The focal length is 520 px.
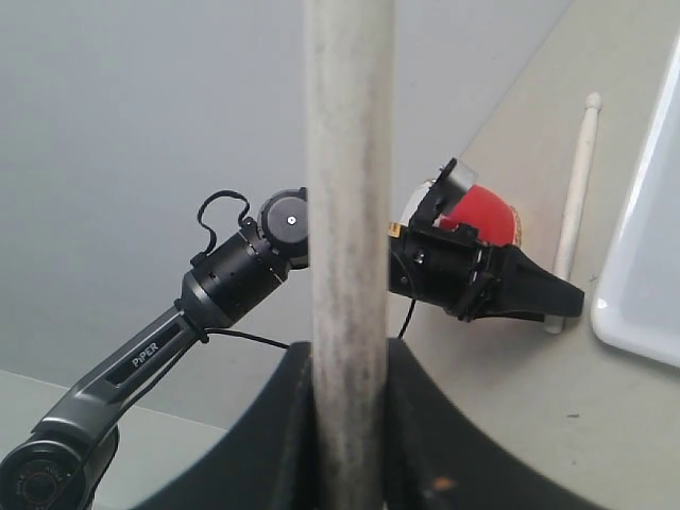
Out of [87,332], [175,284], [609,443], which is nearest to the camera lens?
[609,443]

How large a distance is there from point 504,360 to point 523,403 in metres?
0.056

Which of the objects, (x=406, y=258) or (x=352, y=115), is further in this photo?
(x=406, y=258)

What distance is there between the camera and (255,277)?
46.2 cm

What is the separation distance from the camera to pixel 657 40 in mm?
438

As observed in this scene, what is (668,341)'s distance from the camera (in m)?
0.322

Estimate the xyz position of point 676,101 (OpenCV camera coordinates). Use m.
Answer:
(0.246, -0.096, 0.384)

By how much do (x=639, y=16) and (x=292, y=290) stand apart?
86.0 cm

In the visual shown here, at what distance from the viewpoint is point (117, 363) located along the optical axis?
451 millimetres

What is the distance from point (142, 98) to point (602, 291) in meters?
0.680

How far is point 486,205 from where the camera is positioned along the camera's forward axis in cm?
53.0

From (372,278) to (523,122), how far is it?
0.619 meters

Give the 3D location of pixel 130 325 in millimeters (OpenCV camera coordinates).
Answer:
(-479, 213, 1214)

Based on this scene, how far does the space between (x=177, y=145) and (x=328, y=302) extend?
817mm

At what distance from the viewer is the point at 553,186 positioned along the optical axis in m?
0.523

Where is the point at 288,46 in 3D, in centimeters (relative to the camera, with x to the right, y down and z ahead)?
(-6.6, -25.0, 70.3)

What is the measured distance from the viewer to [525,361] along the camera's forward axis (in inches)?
18.49

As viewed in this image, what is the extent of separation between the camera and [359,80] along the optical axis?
0.072 m

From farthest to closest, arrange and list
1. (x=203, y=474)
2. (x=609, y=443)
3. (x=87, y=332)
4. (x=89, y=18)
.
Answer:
1. (x=87, y=332)
2. (x=89, y=18)
3. (x=609, y=443)
4. (x=203, y=474)

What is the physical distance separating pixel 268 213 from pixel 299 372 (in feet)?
1.190

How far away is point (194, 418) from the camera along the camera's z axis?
5.091ft

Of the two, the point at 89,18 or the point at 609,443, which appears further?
the point at 89,18
